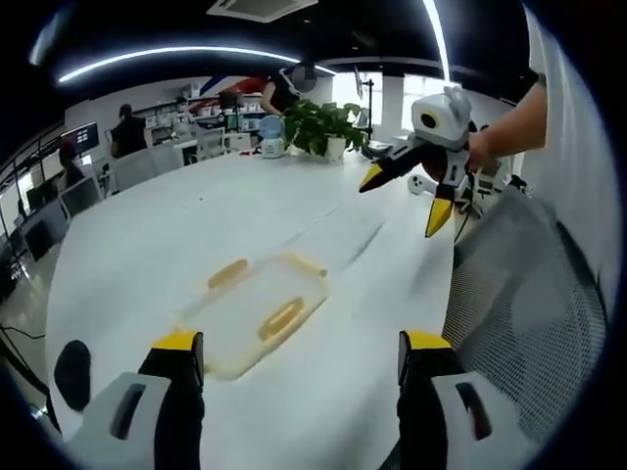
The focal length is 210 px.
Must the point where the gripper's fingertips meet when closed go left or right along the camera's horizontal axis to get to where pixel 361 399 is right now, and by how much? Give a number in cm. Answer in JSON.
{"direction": "right", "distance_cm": 4.8}

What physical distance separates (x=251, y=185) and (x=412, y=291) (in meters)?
0.517

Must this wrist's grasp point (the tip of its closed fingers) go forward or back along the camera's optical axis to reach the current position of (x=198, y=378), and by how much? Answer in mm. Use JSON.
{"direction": "back", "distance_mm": 58}

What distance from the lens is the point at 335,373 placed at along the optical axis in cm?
16.4

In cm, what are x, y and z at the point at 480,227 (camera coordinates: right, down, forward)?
(32.7, -1.9, 29.9)

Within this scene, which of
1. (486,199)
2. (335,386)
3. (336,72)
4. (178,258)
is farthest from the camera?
(336,72)

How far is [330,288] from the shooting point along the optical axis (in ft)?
0.851

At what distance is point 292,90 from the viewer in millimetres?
1484

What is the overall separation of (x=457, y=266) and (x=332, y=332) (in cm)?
29.5

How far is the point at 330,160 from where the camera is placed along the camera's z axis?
0.819m

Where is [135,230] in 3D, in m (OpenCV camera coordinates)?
(-0.425, -0.017, 0.374)

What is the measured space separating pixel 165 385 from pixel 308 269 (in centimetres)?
24.6

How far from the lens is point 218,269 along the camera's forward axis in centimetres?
28.2

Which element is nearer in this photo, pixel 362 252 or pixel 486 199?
pixel 362 252

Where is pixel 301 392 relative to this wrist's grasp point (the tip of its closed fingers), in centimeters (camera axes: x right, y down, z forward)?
(-0.5, 8.7, 2.3)

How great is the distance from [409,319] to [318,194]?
1.283 feet

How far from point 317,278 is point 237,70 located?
6111 millimetres

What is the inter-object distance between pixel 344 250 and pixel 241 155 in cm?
98.2

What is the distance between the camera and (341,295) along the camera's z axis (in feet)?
0.818

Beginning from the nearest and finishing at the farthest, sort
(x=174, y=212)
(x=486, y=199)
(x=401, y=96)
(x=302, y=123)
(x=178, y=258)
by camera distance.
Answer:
(x=178, y=258)
(x=174, y=212)
(x=302, y=123)
(x=486, y=199)
(x=401, y=96)

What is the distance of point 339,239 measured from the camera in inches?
13.92

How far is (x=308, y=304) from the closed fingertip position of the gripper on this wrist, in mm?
116

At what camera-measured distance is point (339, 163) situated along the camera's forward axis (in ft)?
2.712

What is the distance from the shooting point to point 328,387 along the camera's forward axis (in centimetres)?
15.2

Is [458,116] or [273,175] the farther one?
[273,175]

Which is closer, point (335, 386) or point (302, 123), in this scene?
point (335, 386)

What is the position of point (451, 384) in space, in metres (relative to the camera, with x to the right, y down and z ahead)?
(0.054, 0.056, 0.050)
